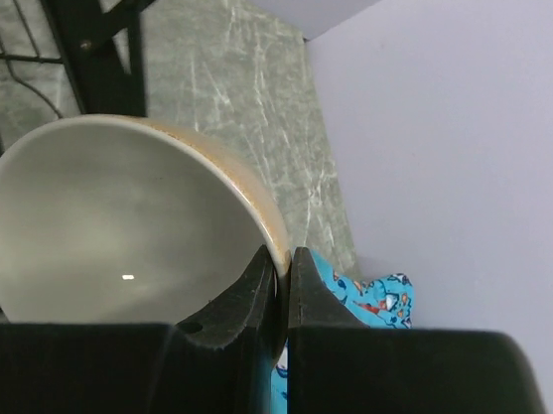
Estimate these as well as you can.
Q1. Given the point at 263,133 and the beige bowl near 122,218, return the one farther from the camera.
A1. The point at 263,133.

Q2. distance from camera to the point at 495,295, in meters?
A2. 0.477 m.

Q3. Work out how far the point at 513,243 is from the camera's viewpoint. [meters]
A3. 0.461 m.

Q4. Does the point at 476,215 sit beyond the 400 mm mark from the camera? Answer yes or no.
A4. Yes.

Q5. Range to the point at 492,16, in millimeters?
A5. 456 mm.

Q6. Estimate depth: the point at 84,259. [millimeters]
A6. 168 mm.

